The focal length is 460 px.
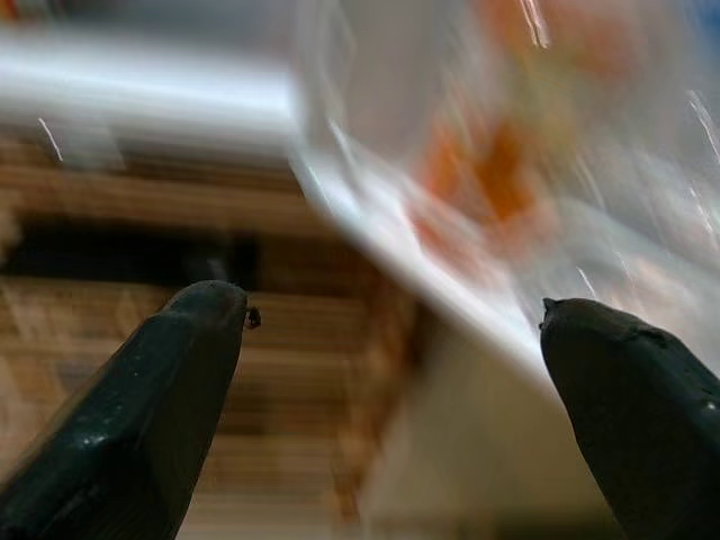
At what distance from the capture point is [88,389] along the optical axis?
0.060 m

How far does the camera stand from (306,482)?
0.828 metres

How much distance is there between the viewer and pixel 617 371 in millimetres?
75

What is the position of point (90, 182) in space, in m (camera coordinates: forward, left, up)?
(0.346, 0.205, 0.062)

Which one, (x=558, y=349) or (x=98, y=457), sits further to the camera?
(x=558, y=349)

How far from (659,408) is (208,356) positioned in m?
0.070

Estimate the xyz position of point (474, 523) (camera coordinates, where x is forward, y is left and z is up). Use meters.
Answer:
(0.860, -0.220, -0.495)

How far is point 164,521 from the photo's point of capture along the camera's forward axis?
66 mm

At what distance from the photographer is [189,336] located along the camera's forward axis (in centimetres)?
7.0

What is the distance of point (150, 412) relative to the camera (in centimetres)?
5.7

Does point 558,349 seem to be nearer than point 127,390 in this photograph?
No

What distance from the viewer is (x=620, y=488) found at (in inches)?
2.98

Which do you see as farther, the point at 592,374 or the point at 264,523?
the point at 264,523

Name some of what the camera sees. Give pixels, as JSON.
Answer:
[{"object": "blurred orange label", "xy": [495, 179]}]

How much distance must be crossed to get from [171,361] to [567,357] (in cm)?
7.3

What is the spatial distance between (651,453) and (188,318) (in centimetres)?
7.5

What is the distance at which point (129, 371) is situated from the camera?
2.44 inches
